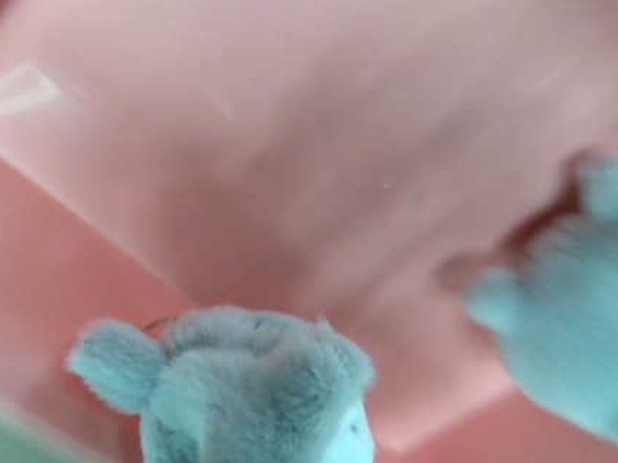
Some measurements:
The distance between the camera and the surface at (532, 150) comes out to 236 mm.
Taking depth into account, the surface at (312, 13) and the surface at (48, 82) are 104 mm apart.
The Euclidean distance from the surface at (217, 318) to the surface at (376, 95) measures 111 mm.
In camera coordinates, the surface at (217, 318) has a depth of 163 mm.
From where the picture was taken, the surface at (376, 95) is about 222 mm away.
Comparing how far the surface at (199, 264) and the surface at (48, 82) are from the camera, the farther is the surface at (199, 264).
